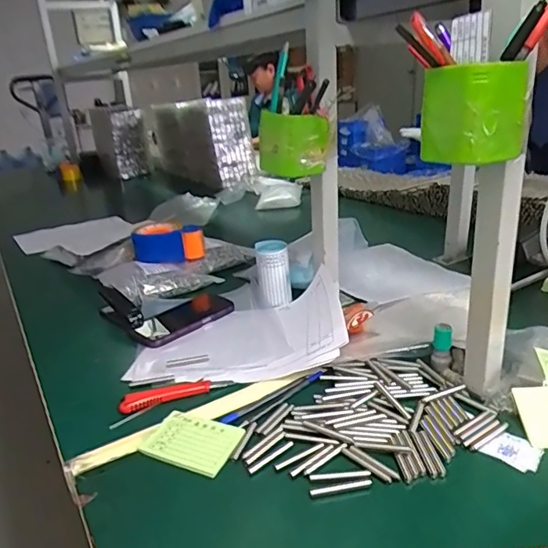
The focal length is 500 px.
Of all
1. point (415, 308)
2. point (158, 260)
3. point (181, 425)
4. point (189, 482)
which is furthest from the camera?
point (158, 260)

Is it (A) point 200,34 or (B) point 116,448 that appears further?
(A) point 200,34

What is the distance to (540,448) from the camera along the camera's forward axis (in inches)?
19.77

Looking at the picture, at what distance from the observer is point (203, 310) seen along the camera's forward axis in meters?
0.910

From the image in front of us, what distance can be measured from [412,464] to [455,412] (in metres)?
0.100

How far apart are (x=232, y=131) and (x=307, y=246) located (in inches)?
44.61

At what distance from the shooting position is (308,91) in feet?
2.095

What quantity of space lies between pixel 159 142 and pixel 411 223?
4.663ft

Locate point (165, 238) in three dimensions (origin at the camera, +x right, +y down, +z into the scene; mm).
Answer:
(-215, -70, 988)

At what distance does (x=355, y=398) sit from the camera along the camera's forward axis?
0.580 metres

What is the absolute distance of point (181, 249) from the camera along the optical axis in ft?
3.259

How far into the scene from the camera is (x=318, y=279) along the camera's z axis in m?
0.814

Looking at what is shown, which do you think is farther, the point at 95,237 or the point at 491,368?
the point at 95,237

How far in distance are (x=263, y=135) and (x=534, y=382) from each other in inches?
18.03

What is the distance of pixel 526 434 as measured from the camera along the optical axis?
0.515m

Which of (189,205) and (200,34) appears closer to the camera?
(200,34)

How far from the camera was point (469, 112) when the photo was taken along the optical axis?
41.9cm

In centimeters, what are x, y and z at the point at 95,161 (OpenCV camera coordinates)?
(-82.6, -51.9, 230.5)

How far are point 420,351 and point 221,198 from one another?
3.828 feet

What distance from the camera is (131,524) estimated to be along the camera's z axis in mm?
461

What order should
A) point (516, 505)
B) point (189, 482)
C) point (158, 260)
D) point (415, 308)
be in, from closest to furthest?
point (516, 505), point (189, 482), point (415, 308), point (158, 260)

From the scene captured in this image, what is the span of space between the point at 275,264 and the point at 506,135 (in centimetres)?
45.1

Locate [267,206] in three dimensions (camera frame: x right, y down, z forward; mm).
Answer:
(-21, -211, 1553)
